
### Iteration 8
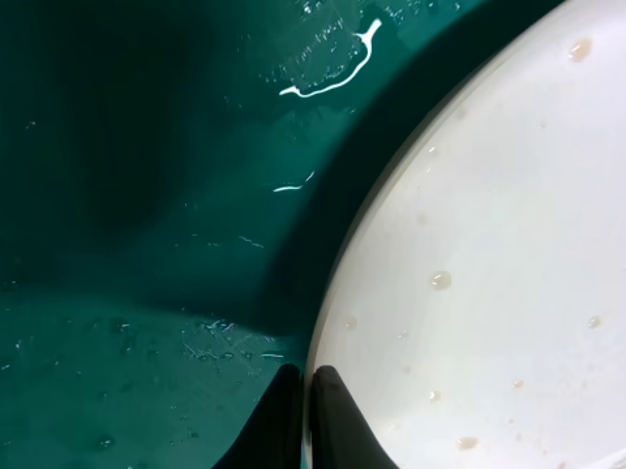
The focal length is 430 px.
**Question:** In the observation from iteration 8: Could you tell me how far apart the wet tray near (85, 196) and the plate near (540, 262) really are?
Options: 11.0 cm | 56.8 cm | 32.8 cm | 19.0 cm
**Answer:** 11.0 cm


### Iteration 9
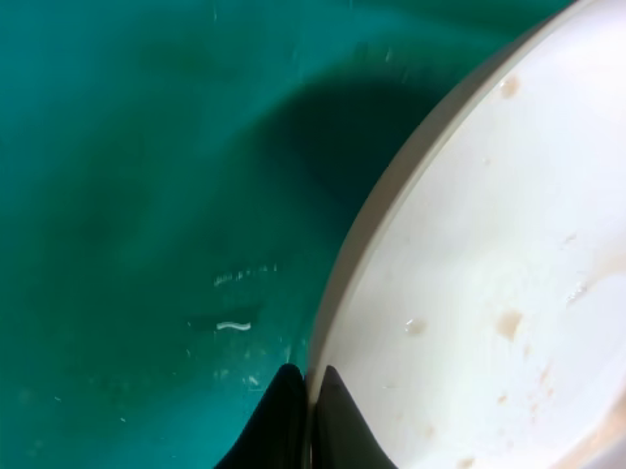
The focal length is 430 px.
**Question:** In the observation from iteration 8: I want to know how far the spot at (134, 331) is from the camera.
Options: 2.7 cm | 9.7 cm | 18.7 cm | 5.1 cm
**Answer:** 9.7 cm

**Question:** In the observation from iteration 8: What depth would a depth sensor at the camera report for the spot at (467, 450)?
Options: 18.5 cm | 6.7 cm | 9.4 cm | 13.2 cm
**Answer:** 13.2 cm

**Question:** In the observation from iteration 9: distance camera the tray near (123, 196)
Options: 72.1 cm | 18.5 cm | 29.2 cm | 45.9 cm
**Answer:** 18.5 cm

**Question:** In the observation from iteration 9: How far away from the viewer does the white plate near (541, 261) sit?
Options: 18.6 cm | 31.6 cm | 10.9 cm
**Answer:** 10.9 cm

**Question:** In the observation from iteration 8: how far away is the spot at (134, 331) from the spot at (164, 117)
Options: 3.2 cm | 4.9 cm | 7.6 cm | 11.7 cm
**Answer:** 4.9 cm

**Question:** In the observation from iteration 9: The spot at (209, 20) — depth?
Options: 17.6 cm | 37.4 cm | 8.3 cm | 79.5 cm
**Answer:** 17.6 cm

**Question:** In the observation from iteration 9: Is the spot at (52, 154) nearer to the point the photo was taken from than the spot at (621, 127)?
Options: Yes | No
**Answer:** No

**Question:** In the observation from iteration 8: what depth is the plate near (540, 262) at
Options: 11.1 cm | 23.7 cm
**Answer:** 11.1 cm

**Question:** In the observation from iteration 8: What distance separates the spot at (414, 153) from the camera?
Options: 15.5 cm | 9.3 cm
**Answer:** 9.3 cm

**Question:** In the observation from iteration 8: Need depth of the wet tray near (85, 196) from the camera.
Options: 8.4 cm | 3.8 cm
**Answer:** 8.4 cm

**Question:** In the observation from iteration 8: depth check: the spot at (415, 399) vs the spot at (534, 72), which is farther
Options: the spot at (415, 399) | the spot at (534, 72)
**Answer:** the spot at (415, 399)

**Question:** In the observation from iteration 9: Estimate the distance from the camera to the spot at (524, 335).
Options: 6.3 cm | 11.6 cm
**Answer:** 11.6 cm

